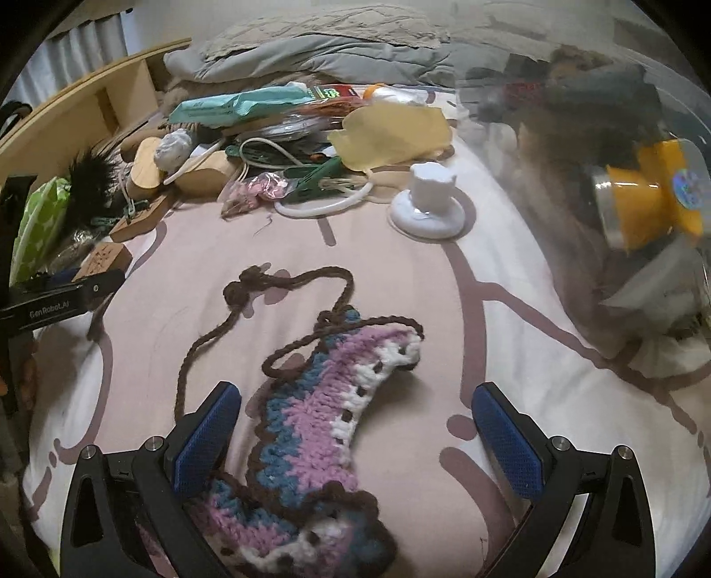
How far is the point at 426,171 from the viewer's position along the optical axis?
5.79 inches

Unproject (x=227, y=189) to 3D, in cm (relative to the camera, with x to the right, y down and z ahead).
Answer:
(-10.9, -9.8, 19.6)

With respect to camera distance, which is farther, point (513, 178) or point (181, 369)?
point (513, 178)

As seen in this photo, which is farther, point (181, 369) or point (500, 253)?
point (500, 253)

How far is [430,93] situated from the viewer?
0.326m

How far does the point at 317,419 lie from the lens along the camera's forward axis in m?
0.090

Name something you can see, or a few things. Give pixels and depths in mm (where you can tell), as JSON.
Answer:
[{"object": "brown yarn cord", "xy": [284, 284]}, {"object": "clear plastic bin", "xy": [622, 199]}, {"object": "white suction hook", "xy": [429, 209], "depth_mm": 156}]

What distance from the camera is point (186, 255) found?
17.0cm

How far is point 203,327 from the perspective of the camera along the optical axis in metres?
0.130

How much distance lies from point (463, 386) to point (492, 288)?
5.9cm

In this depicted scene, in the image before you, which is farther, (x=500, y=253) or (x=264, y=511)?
(x=500, y=253)

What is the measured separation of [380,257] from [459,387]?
3.26 inches

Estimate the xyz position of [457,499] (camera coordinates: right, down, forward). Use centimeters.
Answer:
(3.7, 7.2, 7.9)

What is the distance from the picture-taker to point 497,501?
76 millimetres

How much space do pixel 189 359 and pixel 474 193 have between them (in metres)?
0.223

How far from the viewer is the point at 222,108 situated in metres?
0.172

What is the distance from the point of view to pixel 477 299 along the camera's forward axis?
132mm

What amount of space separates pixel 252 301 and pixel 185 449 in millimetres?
88
